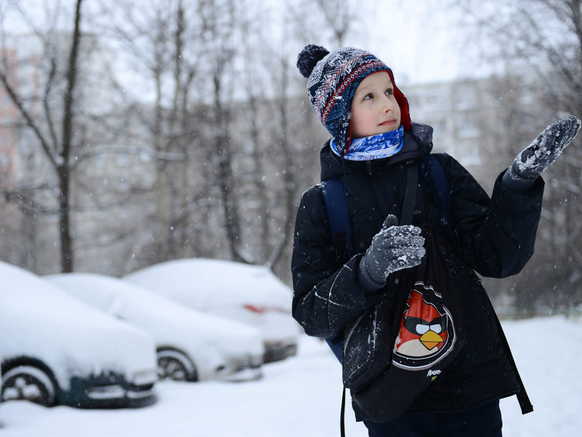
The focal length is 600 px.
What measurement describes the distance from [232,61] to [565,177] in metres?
12.6

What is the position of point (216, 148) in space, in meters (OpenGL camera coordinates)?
(-1.96, 1.85, -15.96)

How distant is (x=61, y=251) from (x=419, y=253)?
36.6 feet

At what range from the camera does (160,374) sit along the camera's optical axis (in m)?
7.59

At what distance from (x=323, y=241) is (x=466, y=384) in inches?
23.1

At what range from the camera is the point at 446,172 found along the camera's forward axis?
191 cm

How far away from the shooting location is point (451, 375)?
174 centimetres

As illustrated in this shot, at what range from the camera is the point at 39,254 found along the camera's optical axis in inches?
1550

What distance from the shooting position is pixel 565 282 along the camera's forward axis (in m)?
27.9

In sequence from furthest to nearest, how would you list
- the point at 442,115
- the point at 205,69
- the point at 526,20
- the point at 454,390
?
1. the point at 442,115
2. the point at 205,69
3. the point at 526,20
4. the point at 454,390

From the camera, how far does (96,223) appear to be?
44.4 metres

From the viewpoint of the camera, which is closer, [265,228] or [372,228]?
[372,228]

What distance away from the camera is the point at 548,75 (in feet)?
48.7

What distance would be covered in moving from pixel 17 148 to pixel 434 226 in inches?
1048

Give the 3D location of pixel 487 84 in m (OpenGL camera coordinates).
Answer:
(6.55, 4.47, -20.08)

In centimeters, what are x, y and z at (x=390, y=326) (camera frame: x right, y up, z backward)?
(28, -30, -169)

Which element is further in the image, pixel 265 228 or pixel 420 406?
pixel 265 228

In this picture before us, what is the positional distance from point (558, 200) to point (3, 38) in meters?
17.8

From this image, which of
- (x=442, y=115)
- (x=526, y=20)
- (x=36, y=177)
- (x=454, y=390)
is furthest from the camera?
(x=442, y=115)

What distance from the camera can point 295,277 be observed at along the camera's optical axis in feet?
6.11

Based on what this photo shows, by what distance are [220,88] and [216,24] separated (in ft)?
5.17

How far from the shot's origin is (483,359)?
1756mm
